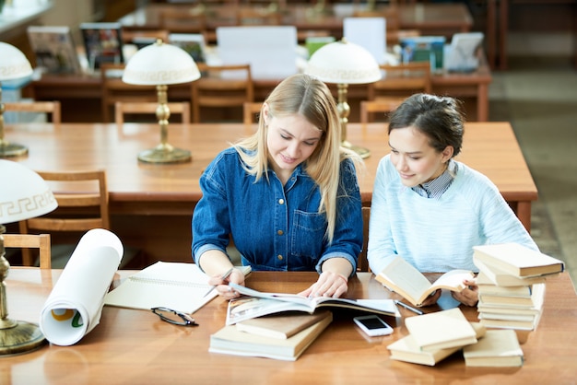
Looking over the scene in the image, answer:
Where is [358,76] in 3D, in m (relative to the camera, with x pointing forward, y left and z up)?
(3.41, -0.26, 0.44)

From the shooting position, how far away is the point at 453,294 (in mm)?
2139

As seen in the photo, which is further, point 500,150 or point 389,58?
point 389,58

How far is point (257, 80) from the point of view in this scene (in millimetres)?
5266

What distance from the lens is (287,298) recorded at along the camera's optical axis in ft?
6.61

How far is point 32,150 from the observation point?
389cm

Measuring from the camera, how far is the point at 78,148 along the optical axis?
3912 mm

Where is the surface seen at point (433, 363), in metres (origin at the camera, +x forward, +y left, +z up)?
(1.85, -0.30, -0.35)

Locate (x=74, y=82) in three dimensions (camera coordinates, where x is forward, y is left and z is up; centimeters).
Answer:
(539, 128, 66)

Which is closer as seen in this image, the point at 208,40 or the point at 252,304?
the point at 252,304

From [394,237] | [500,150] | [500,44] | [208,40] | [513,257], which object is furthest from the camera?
[500,44]

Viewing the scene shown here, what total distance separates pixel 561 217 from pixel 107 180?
2745 millimetres

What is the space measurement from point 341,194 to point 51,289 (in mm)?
787

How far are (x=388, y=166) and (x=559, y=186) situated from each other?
3.53m

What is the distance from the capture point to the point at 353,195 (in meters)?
2.40

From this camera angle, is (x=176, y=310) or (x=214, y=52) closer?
(x=176, y=310)

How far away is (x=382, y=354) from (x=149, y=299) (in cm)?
61

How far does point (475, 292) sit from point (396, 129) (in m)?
0.45

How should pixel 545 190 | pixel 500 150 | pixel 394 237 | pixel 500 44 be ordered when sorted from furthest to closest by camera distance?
pixel 500 44 > pixel 545 190 > pixel 500 150 > pixel 394 237

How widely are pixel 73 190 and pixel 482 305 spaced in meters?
1.80

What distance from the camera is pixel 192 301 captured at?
218 cm

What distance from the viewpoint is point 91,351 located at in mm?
1950

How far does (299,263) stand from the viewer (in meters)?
2.49
